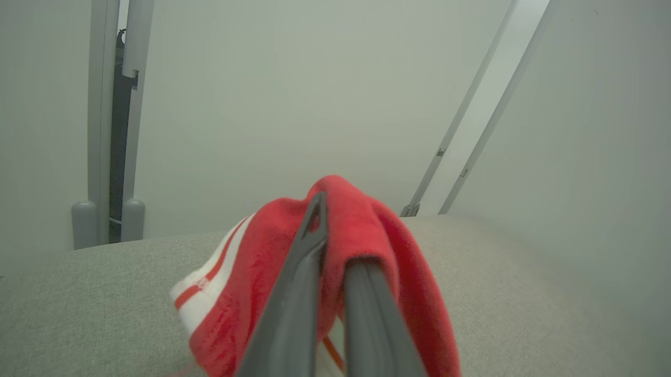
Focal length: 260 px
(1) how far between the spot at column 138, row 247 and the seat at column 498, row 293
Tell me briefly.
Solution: approx 50.1 cm
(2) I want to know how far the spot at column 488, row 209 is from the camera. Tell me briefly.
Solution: Close to 97.6 cm.
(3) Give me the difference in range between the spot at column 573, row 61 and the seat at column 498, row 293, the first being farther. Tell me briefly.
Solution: Approximately 36.2 cm.
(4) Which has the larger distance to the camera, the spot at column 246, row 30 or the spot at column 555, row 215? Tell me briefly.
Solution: The spot at column 555, row 215.
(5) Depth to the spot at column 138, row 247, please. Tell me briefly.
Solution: Roughly 29.1 cm from the viewpoint.
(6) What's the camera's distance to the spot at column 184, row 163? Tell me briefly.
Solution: 54.3 cm or so.
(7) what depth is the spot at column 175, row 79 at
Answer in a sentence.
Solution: It's 46.1 cm away.
